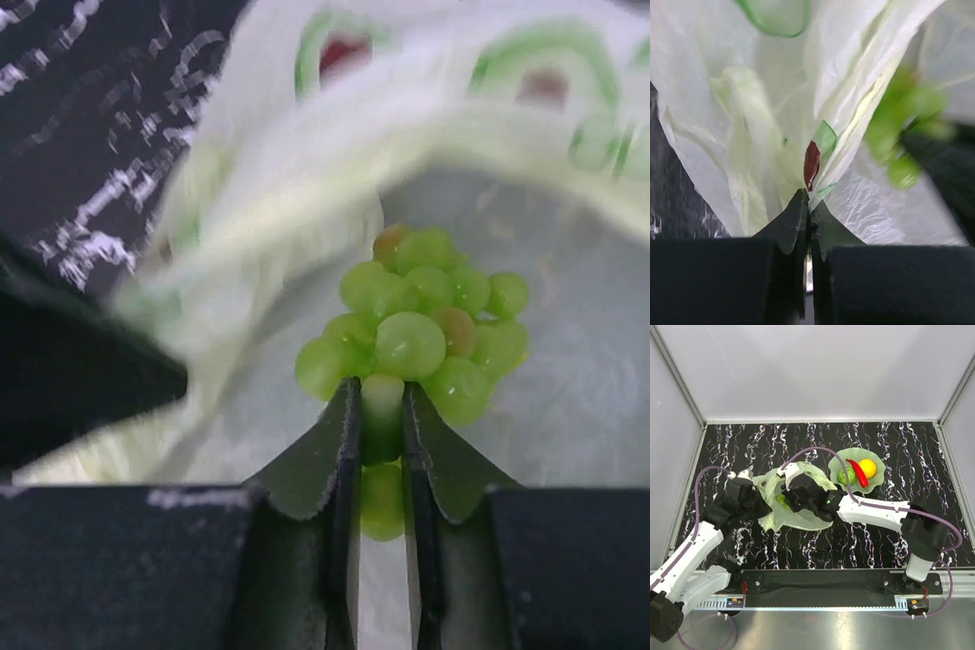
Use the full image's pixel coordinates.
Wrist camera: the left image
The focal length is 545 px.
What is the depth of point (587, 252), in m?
0.274
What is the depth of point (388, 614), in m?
0.260
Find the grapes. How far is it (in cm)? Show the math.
Pixel: (419, 333)
Edges: (376, 346), (445, 346)
Span in the image = 445 - 376 = 69 px
Real span ≈ 1.9 cm
Distance from the camera = focal length × real span / span in the image = 545 × 1.9 / 69 = 15.0 cm
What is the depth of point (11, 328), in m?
0.115
